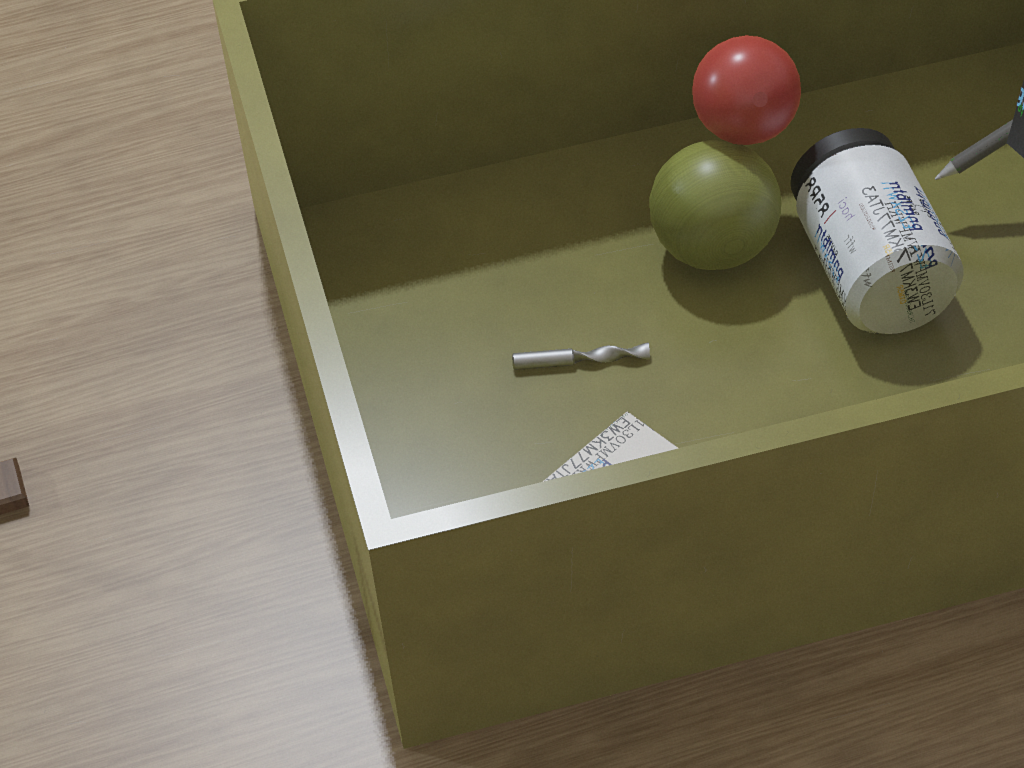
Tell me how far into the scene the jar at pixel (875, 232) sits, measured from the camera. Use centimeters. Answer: 130 cm
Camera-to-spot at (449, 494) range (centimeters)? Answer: 128 cm
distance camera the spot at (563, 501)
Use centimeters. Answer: 107 cm
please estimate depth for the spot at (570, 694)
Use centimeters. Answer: 119 cm
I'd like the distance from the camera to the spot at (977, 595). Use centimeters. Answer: 122 cm
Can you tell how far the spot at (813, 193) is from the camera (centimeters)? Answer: 134 cm
